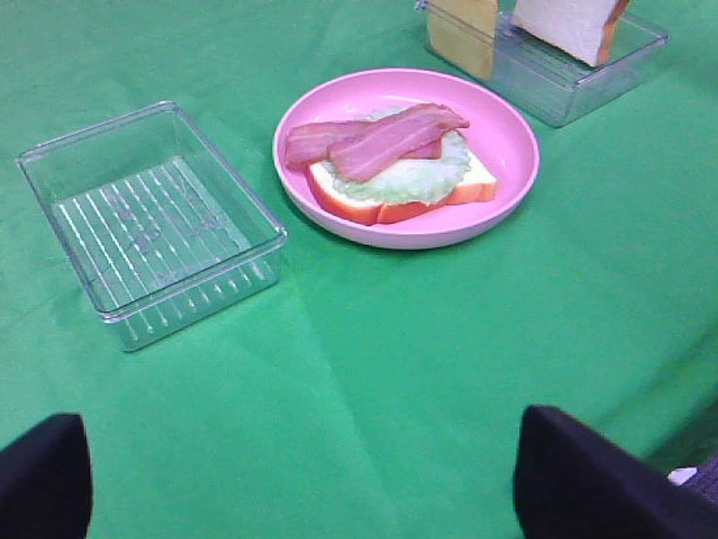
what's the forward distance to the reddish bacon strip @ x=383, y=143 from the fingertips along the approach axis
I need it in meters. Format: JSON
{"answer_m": 0.420}

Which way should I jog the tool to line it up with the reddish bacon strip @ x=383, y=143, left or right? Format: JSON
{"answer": "right"}

